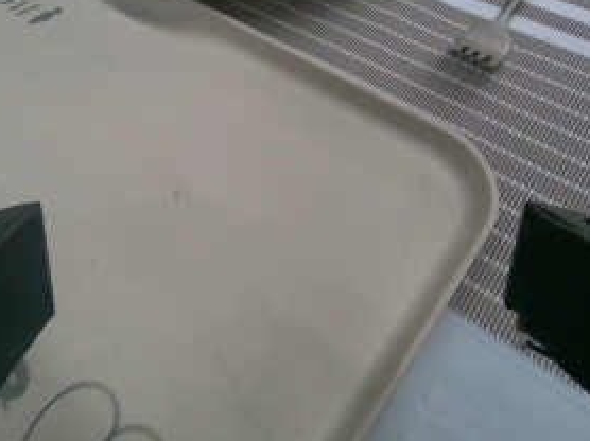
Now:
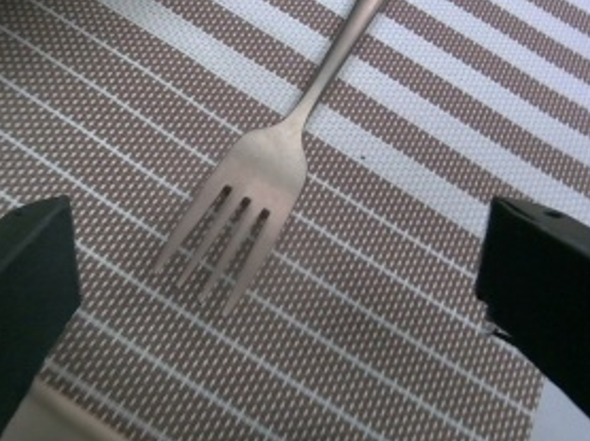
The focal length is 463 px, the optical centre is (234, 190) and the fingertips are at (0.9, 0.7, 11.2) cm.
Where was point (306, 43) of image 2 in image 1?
out of view
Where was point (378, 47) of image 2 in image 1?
out of view
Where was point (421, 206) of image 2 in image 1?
out of view
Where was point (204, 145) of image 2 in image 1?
[448, 34]
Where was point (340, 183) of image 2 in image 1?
[533, 49]
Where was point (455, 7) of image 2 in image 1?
out of view
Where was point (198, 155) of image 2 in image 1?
[445, 39]
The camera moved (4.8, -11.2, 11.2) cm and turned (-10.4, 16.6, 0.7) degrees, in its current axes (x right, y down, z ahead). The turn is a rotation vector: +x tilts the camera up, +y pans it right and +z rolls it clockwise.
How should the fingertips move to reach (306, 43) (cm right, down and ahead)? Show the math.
Match in image 1: out of view, so can't triangulate
Depth: about 14.5 cm
Right of the camera = (x - centre x) * depth / focal length = (306 - 234) * 14.5 / 463 = 2.3 cm
Down from the camera = (y - centre y) * depth / focal length = (43 - 190) * 14.5 / 463 = -4.6 cm
From the fingertips = (right, down, depth) - fingertips = (2.3, -4.6, 14.5) - (0.9, 0.7, 11.2) = (1.4, -5.3, 3.3) cm
Between the fingers? no
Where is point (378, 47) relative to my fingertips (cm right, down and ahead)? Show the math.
Match in image 1: out of view, so can't triangulate
Depth: about 15.0 cm
Right of the camera = (x - centre x) * depth / focal length = (378 - 234) * 15.0 / 463 = 4.7 cm
Down from the camera = (y - centre y) * depth / focal length = (47 - 190) * 15.0 / 463 = -4.6 cm
From the fingertips = (right, down, depth) - fingertips = (4.7, -4.6, 15.0) - (0.9, 0.7, 11.2) = (3.8, -5.3, 3.8) cm
Between the fingers? no
